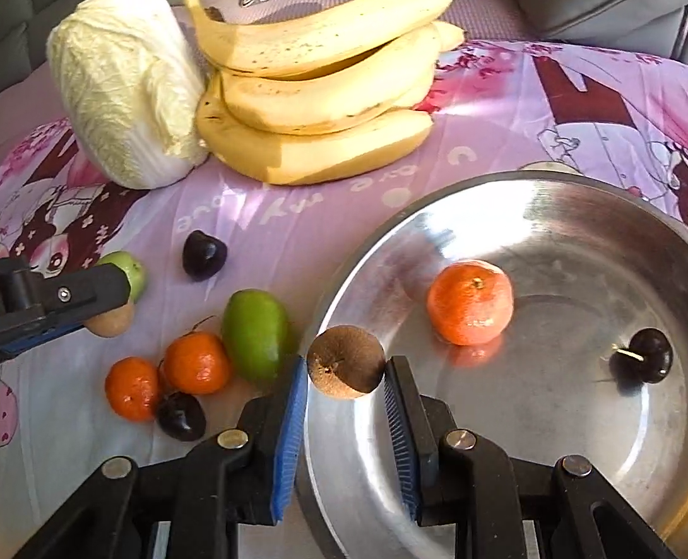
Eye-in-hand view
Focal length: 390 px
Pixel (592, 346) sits 16.9 cm from the camera.
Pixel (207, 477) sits 6.7 cm from the camera.
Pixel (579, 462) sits 6.7 cm from the camera.
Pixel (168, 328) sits 22.3 cm from the camera.
